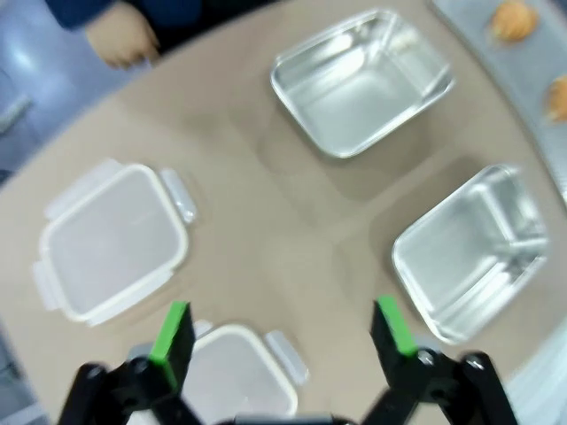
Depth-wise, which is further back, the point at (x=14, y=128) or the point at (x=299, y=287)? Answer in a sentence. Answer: Of the two, the point at (x=14, y=128) and the point at (x=299, y=287), the farther is the point at (x=14, y=128).
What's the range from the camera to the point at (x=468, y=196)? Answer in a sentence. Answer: Seen from the camera, the point at (x=468, y=196) lies at a depth of 33.7 cm.
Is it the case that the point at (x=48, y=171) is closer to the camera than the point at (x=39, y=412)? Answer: Yep.
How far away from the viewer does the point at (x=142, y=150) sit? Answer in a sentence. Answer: The point at (x=142, y=150) appears at a camera distance of 34.7 cm.
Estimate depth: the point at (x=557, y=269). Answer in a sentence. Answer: From where the picture was taken, the point at (x=557, y=269) is about 33.1 cm away.
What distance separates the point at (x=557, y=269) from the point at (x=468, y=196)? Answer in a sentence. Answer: The point at (x=557, y=269) and the point at (x=468, y=196) are 19.6 cm apart.
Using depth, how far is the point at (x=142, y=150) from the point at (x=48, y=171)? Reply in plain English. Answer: Straight-line distance, the point at (x=142, y=150) to the point at (x=48, y=171): 14.8 cm.
